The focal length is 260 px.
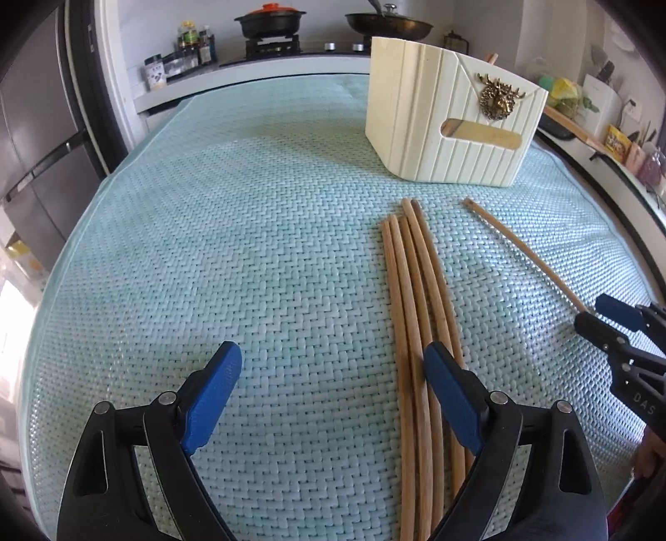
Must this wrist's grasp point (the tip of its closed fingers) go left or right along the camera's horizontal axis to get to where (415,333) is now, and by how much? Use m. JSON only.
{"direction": "right", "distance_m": 0.044}

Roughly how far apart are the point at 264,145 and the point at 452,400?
285 mm

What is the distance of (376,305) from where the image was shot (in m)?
0.139

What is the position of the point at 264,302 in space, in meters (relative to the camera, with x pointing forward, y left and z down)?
(0.140, 0.037, 0.015)

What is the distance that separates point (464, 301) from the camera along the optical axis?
0.139 m

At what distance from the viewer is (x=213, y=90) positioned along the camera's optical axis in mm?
484

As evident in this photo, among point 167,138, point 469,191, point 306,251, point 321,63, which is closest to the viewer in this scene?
point 306,251

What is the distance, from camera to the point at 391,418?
0.340 ft

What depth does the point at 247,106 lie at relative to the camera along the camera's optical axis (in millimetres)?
365

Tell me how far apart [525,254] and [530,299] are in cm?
4.3

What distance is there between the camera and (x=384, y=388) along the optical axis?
11.3 centimetres

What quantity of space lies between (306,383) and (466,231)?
156 mm

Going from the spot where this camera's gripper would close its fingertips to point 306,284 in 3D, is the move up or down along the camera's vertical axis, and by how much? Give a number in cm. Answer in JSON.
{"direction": "up", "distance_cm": 2.9}

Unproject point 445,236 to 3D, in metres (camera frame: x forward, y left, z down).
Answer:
(0.172, -0.083, -0.028)

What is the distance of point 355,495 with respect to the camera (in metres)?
0.081

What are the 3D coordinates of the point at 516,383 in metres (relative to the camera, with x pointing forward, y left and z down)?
(0.106, -0.103, 0.060)

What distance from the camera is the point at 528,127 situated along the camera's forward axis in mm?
157

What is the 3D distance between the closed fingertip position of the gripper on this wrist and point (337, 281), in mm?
37

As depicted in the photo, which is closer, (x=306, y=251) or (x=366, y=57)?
(x=306, y=251)

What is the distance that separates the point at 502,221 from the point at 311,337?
189 mm

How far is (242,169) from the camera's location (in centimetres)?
22.9

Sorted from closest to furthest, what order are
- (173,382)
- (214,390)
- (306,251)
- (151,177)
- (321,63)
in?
(214,390) → (173,382) → (306,251) → (151,177) → (321,63)

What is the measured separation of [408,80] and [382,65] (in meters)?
0.053

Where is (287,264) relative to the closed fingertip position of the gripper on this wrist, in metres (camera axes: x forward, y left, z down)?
(0.026, 0.026, -0.041)

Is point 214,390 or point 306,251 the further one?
point 306,251

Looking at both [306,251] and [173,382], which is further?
[306,251]

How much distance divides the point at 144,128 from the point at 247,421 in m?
0.815
